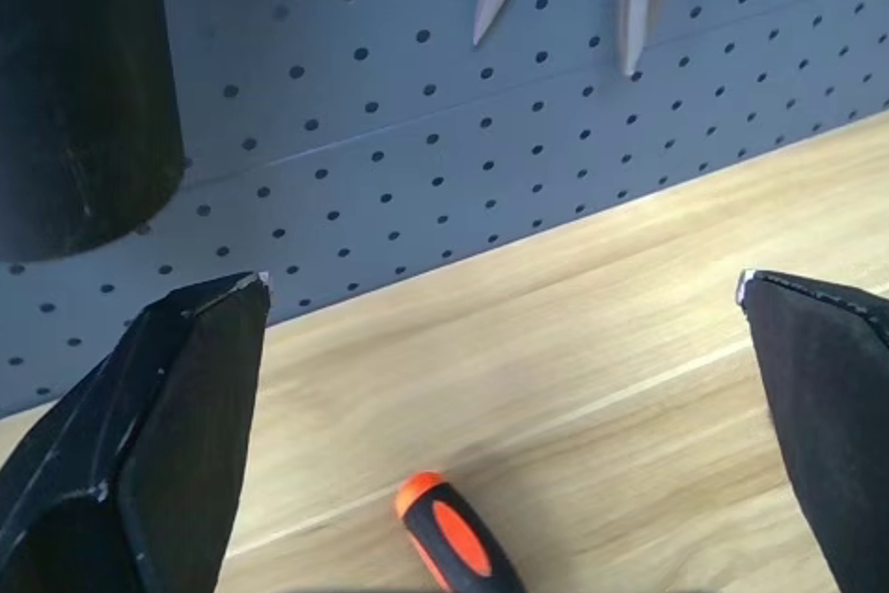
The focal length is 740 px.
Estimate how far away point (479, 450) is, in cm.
29.9
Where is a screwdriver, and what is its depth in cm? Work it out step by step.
Position in the image: (463, 556)
Opposite edges: (441, 584), (496, 543)
Size in the image = sqrt((496 - 441)^2 + (584 - 543)^2) = 69 px
Real size: about 2.4 cm
Depth = focal length * real size / size in the image = 740 * 2.4 / 69 = 25.7 cm
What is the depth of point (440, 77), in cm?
28.6
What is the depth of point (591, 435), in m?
0.298
